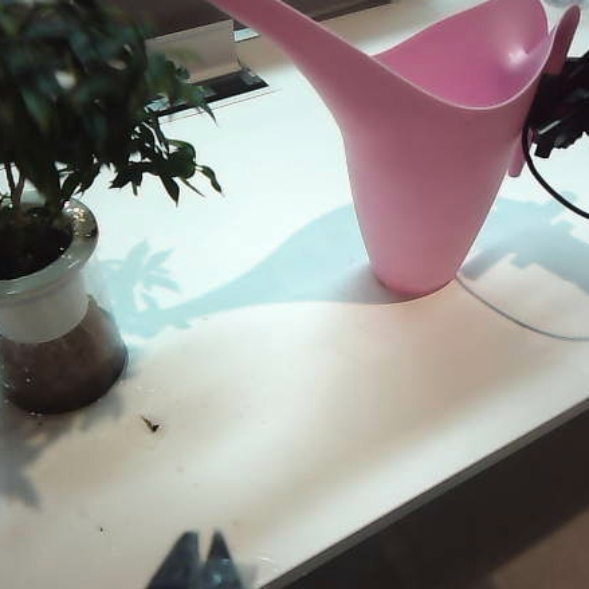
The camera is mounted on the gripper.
Prompt: to point at the watering can how must the gripper move in left right and up down
Use millimeters.
Response: right 116mm / up 2mm

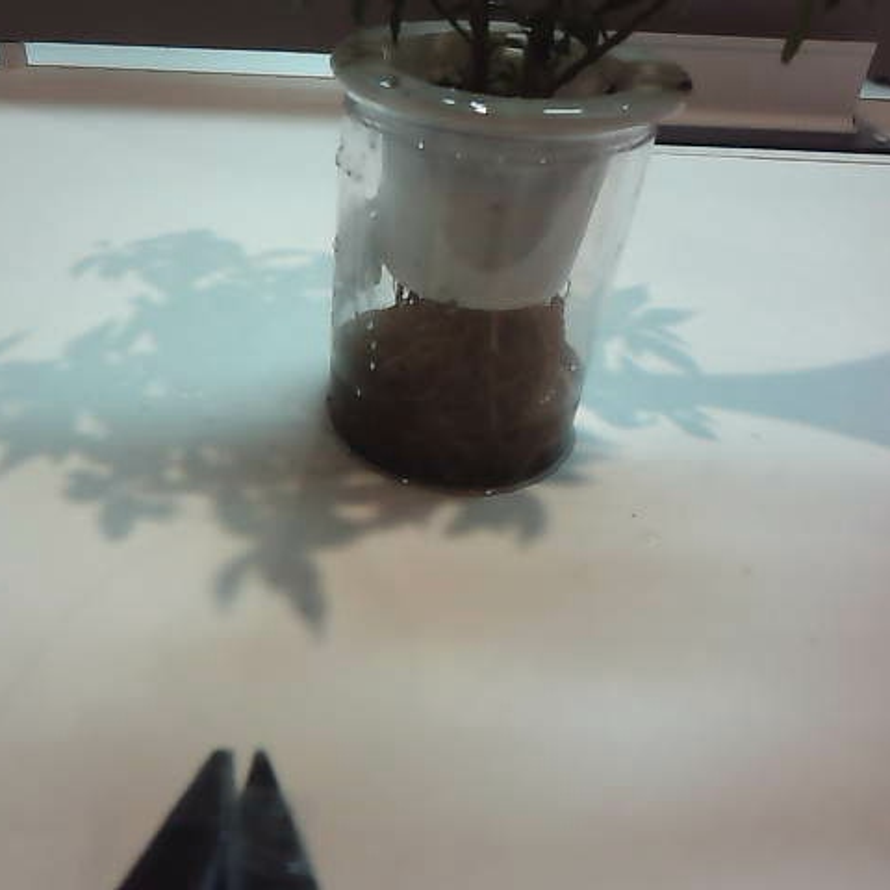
Prompt: to point at the potted plant how must the gripper move in left right and up down
Use millimeters.
Response: right 56mm / up 46mm

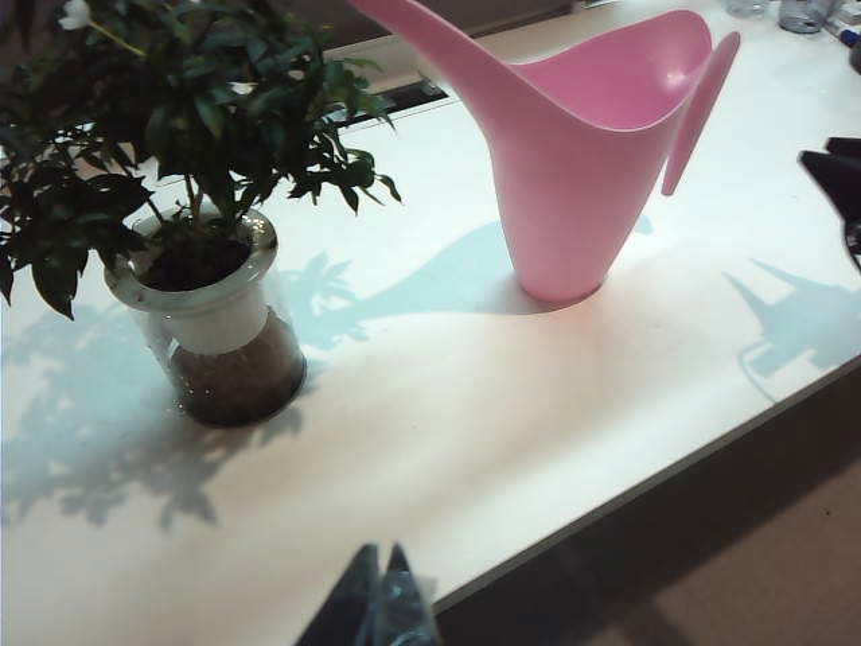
Prompt: to point at the watering can at 581,124 how must the gripper move in left right and up down
Use millimeters.
Response: right 95mm / up 2mm

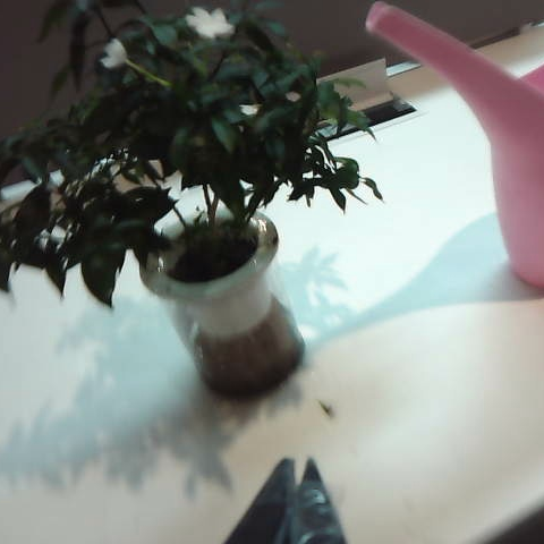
Prompt: to point at the plant how must the gripper move in left right and up down
Use millimeters.
Response: left 86mm / up 20mm

